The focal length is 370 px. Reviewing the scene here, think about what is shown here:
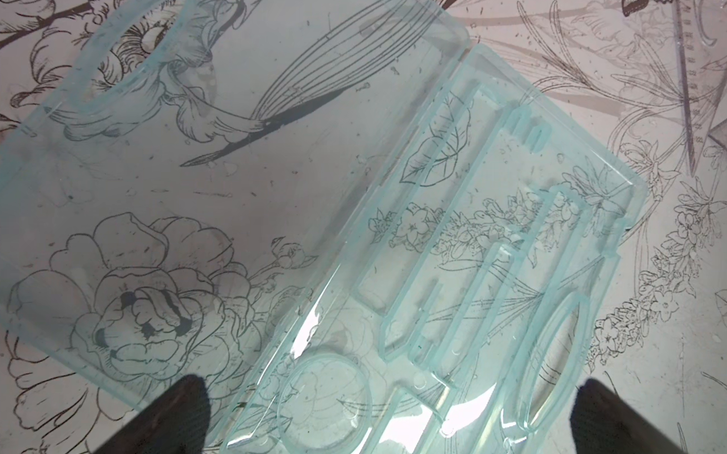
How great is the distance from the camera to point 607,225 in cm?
23.8

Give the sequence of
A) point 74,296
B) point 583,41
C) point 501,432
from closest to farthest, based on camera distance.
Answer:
point 74,296
point 501,432
point 583,41

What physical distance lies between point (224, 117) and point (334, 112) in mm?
59

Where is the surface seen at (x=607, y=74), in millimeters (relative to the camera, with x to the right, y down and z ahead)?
(176, -103, 245)

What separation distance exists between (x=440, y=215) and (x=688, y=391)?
0.203m

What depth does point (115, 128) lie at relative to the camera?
19.5 centimetres

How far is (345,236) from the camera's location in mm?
210

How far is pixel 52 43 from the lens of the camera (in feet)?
0.630

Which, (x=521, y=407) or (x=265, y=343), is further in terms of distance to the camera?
(x=521, y=407)

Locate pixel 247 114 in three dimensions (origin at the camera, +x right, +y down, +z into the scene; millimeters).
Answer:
(-62, -58, 205)

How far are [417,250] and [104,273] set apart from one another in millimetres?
157

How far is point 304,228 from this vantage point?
20.7cm

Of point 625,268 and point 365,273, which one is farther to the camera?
point 625,268

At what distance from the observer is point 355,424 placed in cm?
20.7

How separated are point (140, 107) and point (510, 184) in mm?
212

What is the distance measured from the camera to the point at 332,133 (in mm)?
212

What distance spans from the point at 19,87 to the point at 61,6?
0.144 feet

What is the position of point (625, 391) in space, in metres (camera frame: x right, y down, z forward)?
(0.167, 0.097, 0.234)

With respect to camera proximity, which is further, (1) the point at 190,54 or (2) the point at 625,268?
(2) the point at 625,268

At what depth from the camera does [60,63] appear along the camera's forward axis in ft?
0.631

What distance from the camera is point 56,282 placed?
189 mm

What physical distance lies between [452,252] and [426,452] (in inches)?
4.01

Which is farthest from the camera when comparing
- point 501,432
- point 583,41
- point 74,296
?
point 583,41
